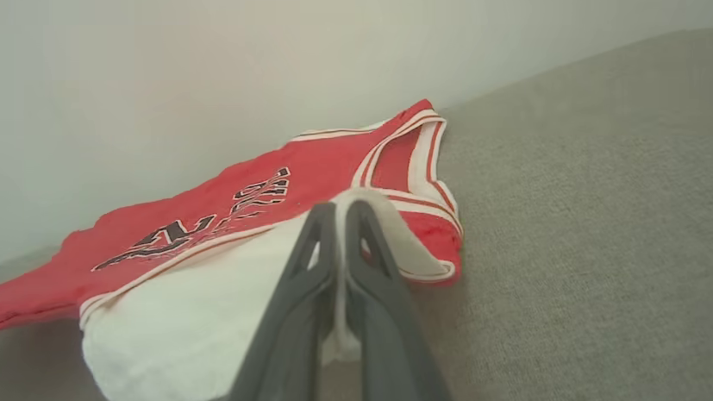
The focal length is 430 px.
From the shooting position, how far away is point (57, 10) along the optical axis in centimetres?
50.6

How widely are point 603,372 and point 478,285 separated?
7.1cm

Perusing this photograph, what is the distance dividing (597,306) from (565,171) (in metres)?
0.11

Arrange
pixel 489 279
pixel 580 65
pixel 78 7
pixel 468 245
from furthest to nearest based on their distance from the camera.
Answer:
1. pixel 78 7
2. pixel 580 65
3. pixel 468 245
4. pixel 489 279

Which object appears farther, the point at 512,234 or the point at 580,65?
the point at 580,65

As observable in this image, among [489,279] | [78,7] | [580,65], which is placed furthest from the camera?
[78,7]

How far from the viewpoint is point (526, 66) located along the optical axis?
21.12 inches

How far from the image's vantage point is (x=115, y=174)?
0.63 metres

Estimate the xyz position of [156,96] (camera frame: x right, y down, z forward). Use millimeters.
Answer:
(-267, -140, 564)

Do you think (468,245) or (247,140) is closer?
(468,245)

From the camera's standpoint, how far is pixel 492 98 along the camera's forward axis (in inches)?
16.39

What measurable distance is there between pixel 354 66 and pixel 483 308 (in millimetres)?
401

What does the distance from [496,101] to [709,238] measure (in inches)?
9.06

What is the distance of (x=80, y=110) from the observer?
1.890 feet

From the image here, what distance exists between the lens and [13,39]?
0.52m

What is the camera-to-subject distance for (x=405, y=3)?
0.50 m

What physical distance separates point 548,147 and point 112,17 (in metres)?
0.52

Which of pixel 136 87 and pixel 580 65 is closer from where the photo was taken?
pixel 580 65

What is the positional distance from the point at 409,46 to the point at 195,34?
0.871ft

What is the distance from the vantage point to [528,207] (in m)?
0.26

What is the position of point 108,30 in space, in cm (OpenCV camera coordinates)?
(-30.7, -21.1, 51.8)

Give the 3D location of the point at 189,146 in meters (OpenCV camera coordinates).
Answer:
(-0.238, -0.078, 0.605)

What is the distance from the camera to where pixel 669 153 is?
0.26 metres
